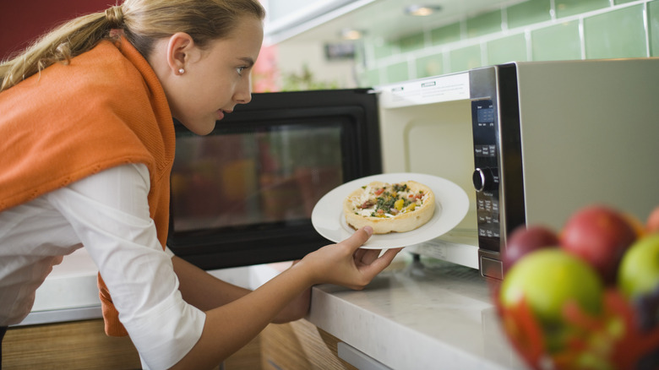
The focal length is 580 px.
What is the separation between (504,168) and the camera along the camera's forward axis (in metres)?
0.77

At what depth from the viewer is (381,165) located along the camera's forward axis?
44.9 inches

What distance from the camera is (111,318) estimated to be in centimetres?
90

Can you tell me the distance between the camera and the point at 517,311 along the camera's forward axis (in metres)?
0.36

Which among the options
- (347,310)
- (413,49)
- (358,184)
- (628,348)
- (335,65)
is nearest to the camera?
(628,348)

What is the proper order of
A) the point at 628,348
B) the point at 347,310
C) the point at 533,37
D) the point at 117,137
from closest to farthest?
the point at 628,348, the point at 117,137, the point at 347,310, the point at 533,37

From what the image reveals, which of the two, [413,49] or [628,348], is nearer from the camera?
[628,348]

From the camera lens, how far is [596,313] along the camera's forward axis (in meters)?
0.37

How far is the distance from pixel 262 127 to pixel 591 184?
1.95ft

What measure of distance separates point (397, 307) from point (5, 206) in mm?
493

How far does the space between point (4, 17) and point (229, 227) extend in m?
1.08

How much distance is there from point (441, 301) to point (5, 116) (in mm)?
596

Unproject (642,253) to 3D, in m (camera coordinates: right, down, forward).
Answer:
(0.20, 0.04, 0.37)

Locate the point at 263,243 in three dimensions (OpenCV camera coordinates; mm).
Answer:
(-124, 110, 1086)

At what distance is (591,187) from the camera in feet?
2.62

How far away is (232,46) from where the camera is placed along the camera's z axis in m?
0.81

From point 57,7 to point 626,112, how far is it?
1.57 meters

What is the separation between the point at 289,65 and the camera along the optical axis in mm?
4223

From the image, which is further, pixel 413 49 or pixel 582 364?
pixel 413 49

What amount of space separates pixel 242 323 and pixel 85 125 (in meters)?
0.31

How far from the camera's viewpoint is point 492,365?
509 millimetres

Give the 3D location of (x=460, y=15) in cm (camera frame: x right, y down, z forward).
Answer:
(33, -43, 147)

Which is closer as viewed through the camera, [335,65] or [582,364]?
[582,364]
